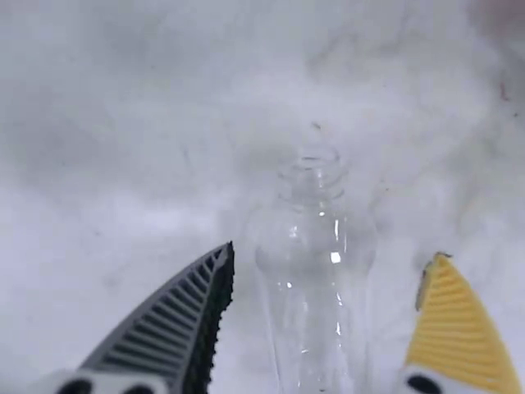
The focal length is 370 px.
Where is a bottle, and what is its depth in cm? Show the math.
Pixel: (314, 244)
Edge pixels: (257, 269), (368, 269)
Span in the image = 368 - 257 = 111 px
True span ≈ 4.8 cm
Depth = focal length · true span / span in the image = 370 · 4.8 / 111 = 16.0 cm
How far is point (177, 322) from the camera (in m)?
0.10
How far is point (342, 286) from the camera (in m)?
0.16
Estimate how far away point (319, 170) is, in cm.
13.9
